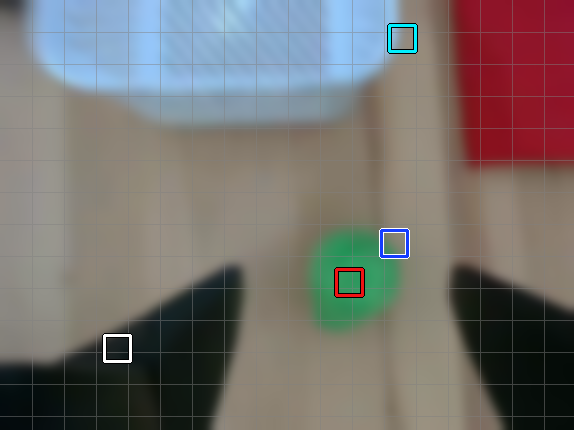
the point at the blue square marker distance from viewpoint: 23.0 cm
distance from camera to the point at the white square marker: 6.4 cm
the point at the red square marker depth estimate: 19.9 cm
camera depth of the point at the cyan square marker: 23.5 cm
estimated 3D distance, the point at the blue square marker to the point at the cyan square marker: 12.7 cm
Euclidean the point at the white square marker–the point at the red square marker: 14.8 cm
